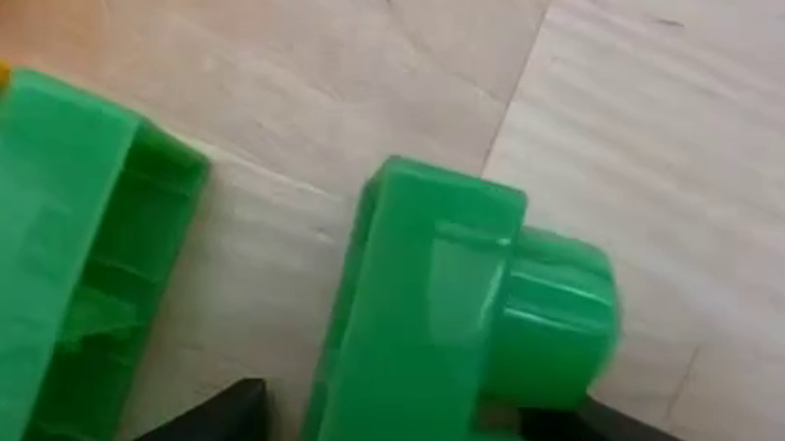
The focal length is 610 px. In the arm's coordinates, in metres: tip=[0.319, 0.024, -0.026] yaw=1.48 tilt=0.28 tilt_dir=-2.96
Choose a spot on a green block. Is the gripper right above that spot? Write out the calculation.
Green block: pixel (430, 405)
Spot straight below the gripper: (406, 399)
Offset right in the picture: about 0.002 m
Offset up in the picture: about 0.008 m
Picture right, in the arm's axes = (cos(yaw), sin(yaw)) = (cos(1.48), sin(1.48)) = (0.091, 0.996)
Picture up, in the arm's axes = (-sin(yaw), cos(yaw)) = (-0.996, 0.091)
Move = offset right * picture right + offset up * picture up = 0.002 * (0.091, 0.996) + 0.008 * (-0.996, 0.091) = (-0.008, 0.003) m
Goal = tip + move = (0.319, 0.024) + (-0.008, 0.003) = (0.311, 0.027) m
Length of the move = sqrt((-0.008)^2 + 0.003^2) = 0.009 m
Lined up (within 0.02 m)? 0.009 < 0.02, so yes
